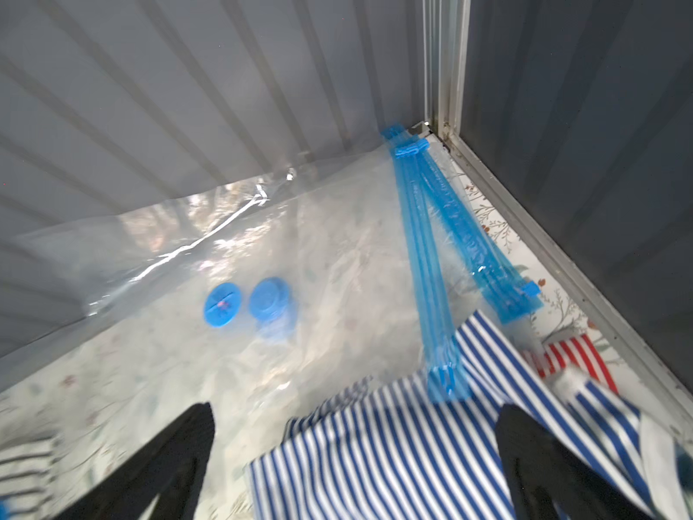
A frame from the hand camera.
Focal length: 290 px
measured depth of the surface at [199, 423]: 9.1 cm.
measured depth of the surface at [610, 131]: 21.6 cm.
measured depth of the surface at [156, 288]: 43.9 cm.
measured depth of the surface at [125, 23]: 24.3 cm.
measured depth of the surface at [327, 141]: 41.0 cm.
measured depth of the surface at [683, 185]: 18.7 cm.
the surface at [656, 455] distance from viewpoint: 16.1 cm.
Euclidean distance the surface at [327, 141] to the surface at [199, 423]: 37.8 cm.
